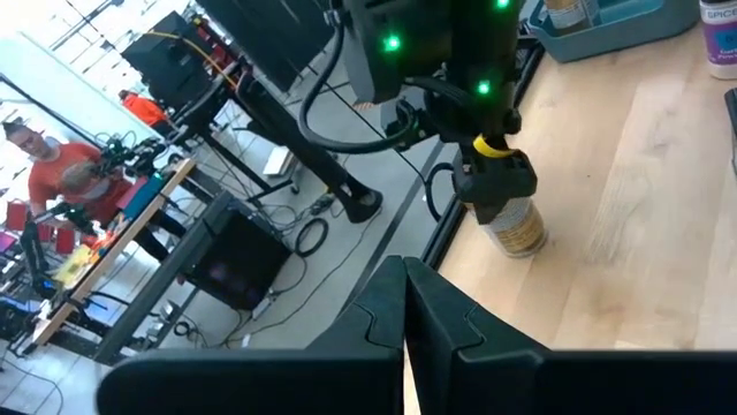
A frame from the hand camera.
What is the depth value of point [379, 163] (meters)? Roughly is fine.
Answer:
2.48 meters
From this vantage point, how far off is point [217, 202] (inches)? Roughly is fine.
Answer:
90 inches
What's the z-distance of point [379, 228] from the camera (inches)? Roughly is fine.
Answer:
80 inches
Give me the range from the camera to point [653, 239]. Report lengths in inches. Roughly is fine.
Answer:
13 inches
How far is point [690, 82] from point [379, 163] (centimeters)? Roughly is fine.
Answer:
210 centimeters
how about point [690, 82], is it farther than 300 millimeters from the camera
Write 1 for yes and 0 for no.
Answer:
1
